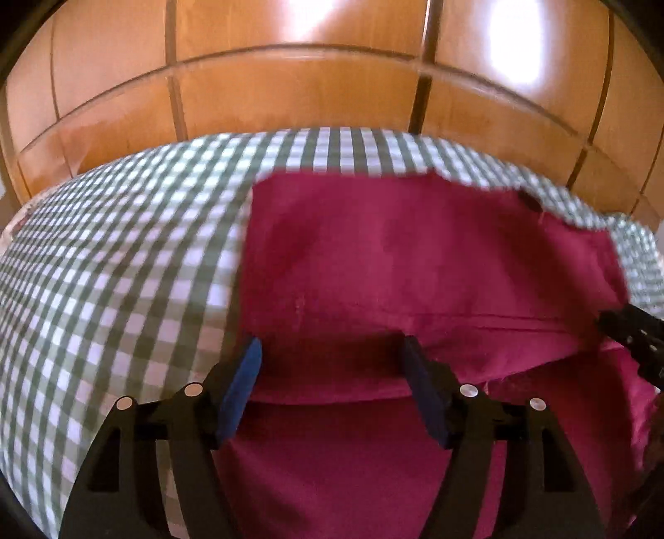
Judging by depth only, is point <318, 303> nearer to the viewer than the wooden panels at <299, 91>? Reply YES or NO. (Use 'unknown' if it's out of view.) YES
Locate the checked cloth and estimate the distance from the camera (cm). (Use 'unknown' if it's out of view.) <125, 265>, 14.4 centimeters
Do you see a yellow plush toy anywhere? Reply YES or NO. NO
